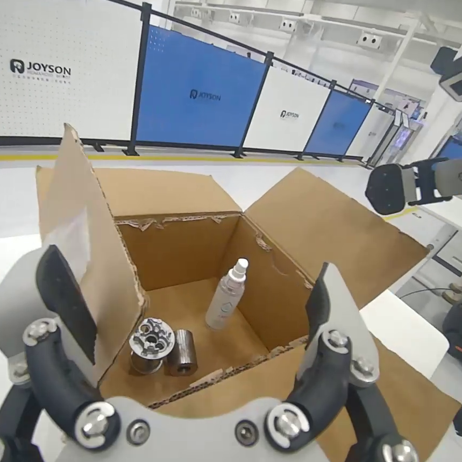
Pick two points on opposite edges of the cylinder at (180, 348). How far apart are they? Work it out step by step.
Actual size: about 6.1 cm
Edges: (180, 329), (180, 376)
Apparent size = 376 - 329 = 47 px
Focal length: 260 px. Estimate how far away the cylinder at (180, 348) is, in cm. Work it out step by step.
Depth = focal length * actual size / apparent size = 260 * 6.1 / 47 = 33.7 cm
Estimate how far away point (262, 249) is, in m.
0.402
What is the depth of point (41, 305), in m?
0.077
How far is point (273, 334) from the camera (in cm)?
40.2
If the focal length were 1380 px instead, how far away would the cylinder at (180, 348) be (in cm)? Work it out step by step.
Depth = focal length * actual size / apparent size = 1380 * 6.1 / 47 = 179.1 cm
